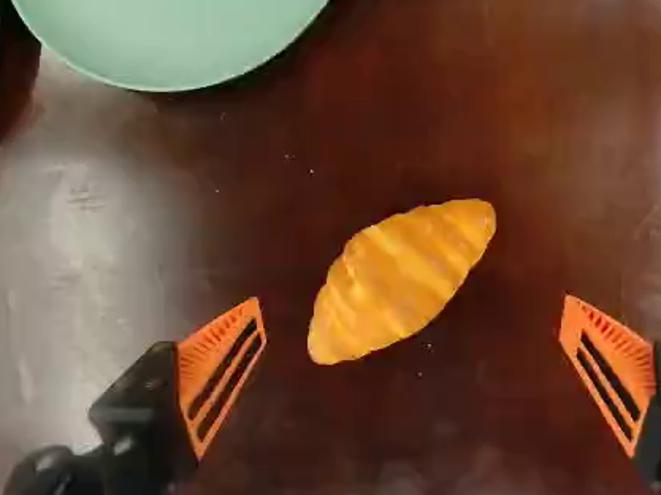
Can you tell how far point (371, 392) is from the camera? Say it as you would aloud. two hundred fifty-nine millimetres
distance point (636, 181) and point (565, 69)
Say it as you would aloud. eighty-four millimetres
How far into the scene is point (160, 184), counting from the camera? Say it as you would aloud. two hundred eighty-four millimetres
